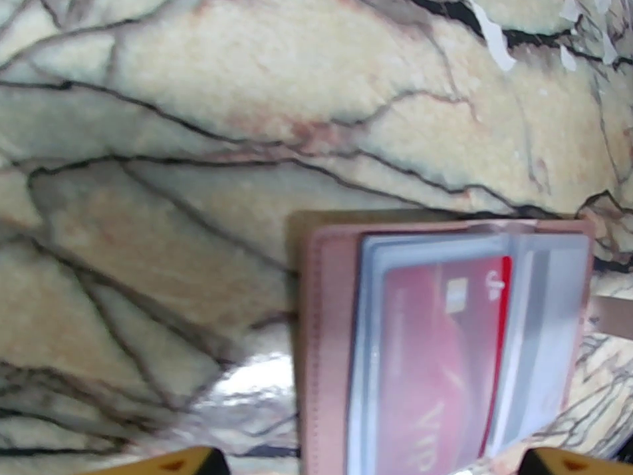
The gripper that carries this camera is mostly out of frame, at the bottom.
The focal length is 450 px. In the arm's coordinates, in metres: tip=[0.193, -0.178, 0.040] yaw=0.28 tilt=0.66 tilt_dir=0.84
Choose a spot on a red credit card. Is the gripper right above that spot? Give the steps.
Red credit card: at (441, 312)
Going straight down, the gripper lands at: (280, 398)
Offset right in the picture ~ 0.050 m
Offset up in the picture ~ 0.021 m
Picture right, in the arm's axes = (cos(yaw), sin(yaw)) = (cos(0.28), sin(0.28)) = (0.961, 0.276)
Picture up, in the arm's axes = (-sin(yaw), cos(yaw)) = (-0.276, 0.961)
Move = offset right * picture right + offset up * picture up = 0.050 * (0.961, 0.276) + 0.021 * (-0.276, 0.961) = (0.042, 0.034) m
Target = tip + move = (0.193, -0.178) + (0.042, 0.034) = (0.235, -0.144) m
Length of the move = sqrt(0.042**2 + 0.034**2) = 0.054 m
Lined up (within 0.02 m)? 0.054 >= 0.02, so no
